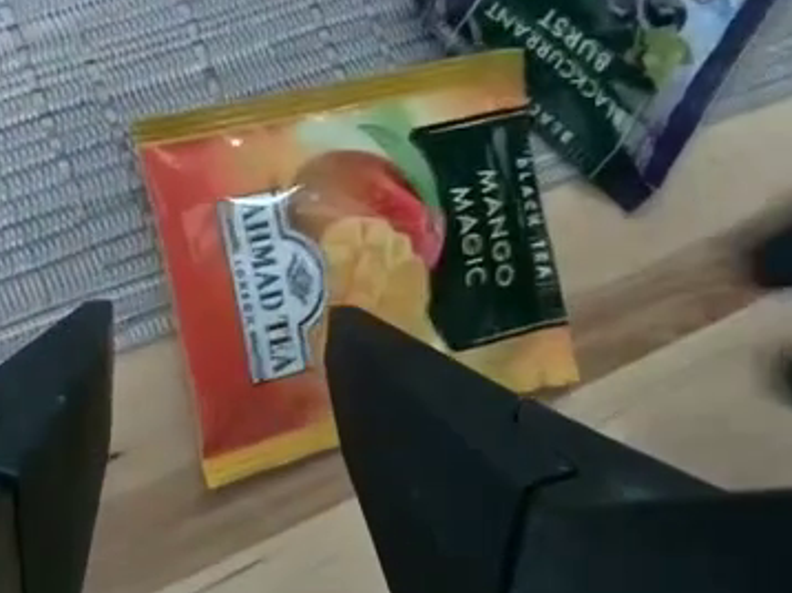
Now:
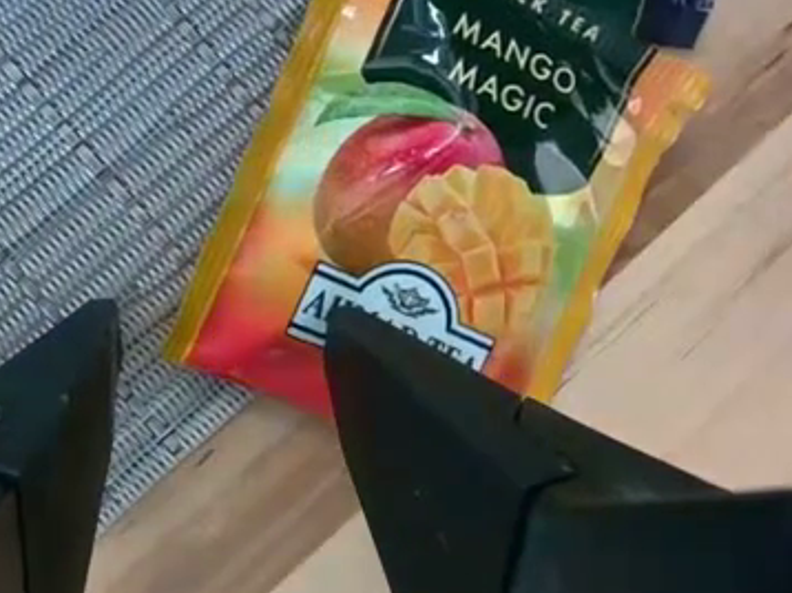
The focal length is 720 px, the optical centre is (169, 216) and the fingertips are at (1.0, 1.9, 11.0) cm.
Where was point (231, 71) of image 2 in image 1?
[330, 37]
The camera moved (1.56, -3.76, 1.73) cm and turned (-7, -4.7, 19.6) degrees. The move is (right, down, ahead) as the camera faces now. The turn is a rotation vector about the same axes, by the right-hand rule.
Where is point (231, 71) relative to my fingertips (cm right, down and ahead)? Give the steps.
Match in image 1: (330, 37)
Lens distortion: small
Without the rotation = (330, 37) rotated by (7, 4.7, -19.6) degrees = (311, -120)
Disparity in y = -120 - 71 = -191 px
Pixels from centre = -120 - 216 = -336 px
Depth = (focal length * move down - pixels from centre * move ahead) / disparity = (720 * (-3.76) - (-336) * 1.73) / (-191) = (-2707.2 - (-581.28)) / (-191) = -2125.92 / (-191) = 11.1 cm
Right of the camera = (x - centre x) * depth / focal length = (231 - 169) * 11.1 / 720 = 1.0 cm
Down from the camera = (y - centre y) * depth / focal length = (71 - 216) * 11.1 / 720 = -2.2 cm
From the fingertips = (right, down, depth) - fingertips = (1.0, -2.2, 11.1) - (1.0, 1.9, 11.0) = (0.0, -4.1, 0.1) cm
Between the fingers? no
